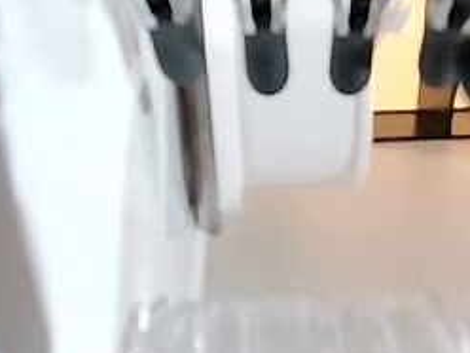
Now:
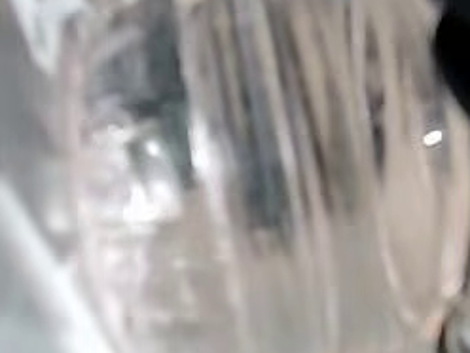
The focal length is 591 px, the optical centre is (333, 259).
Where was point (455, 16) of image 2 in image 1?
on the gripper
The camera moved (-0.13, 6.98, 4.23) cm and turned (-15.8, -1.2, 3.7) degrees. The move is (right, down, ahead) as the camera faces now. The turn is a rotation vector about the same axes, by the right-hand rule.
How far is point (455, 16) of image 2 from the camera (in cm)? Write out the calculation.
Match in image 1: it moves with the camera, so can't triangulate
Depth by eye ≈ 6.3 cm
